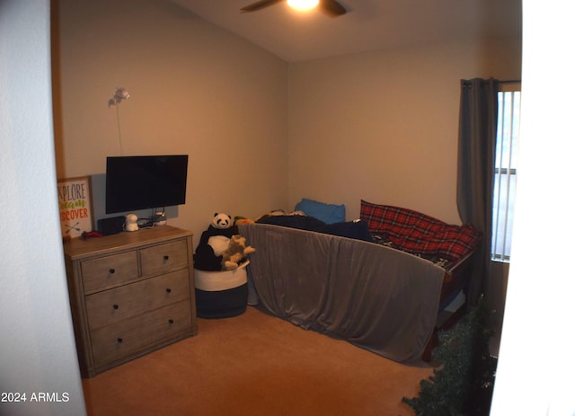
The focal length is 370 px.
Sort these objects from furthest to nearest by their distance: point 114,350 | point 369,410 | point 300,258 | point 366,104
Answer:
point 366,104
point 300,258
point 114,350
point 369,410

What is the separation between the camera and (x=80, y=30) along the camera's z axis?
2760mm

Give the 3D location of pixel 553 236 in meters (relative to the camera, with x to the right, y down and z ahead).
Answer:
(0.40, 0.04, 0.56)

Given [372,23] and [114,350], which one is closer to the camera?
[114,350]

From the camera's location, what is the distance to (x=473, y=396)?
151cm

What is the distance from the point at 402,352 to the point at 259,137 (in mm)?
2746

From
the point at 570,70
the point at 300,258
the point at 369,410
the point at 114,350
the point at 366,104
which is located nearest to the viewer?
the point at 570,70

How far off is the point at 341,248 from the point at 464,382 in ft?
5.04

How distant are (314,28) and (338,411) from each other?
3.24 m

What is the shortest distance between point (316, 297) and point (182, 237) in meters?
1.22

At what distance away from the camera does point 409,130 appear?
375 centimetres

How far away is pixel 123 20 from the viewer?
3012 mm

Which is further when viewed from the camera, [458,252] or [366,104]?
[366,104]

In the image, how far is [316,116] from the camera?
444cm

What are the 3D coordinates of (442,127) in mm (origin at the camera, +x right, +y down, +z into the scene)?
(1475, -770, 3537)

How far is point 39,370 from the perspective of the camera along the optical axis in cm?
75

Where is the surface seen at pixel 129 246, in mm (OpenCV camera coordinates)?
(-1124, 275, 2650)

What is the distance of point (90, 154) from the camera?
2.91m

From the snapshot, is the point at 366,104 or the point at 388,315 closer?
the point at 388,315

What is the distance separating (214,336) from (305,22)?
292 centimetres

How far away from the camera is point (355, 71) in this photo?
4.05 m

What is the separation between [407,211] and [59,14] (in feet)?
11.0

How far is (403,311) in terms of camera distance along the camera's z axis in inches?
105
